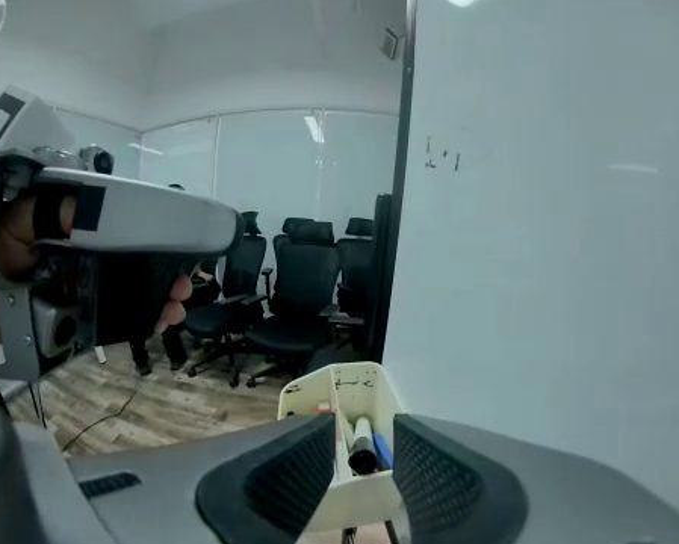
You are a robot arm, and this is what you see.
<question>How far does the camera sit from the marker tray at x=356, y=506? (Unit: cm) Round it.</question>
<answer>Estimated at 11 cm.</answer>
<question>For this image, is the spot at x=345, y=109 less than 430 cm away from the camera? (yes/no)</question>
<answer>Yes.</answer>
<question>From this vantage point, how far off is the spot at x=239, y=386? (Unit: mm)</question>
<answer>1486 mm, roughly.</answer>
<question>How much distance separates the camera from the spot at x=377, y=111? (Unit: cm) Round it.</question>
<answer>It's about 215 cm away.</answer>
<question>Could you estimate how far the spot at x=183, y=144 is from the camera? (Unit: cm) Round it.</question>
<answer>I'd say 236 cm.</answer>
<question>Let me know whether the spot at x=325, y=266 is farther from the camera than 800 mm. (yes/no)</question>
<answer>Yes.</answer>
